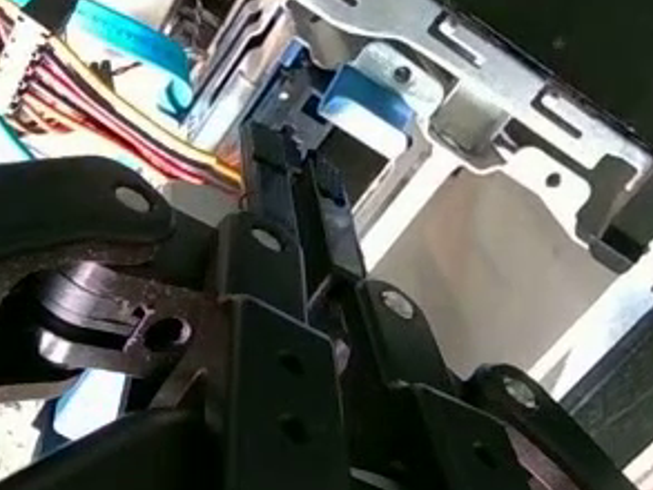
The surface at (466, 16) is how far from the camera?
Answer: In camera coordinates, the surface at (466, 16) has a depth of 14.5cm.
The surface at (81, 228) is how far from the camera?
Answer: In camera coordinates, the surface at (81, 228) has a depth of 10.0cm.
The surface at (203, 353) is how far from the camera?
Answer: In camera coordinates, the surface at (203, 353) has a depth of 9.7cm.
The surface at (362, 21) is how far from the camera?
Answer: In camera coordinates, the surface at (362, 21) has a depth of 14.5cm.
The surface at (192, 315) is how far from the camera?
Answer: In camera coordinates, the surface at (192, 315) has a depth of 11.1cm.
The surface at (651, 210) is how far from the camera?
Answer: In camera coordinates, the surface at (651, 210) has a depth of 16.5cm.
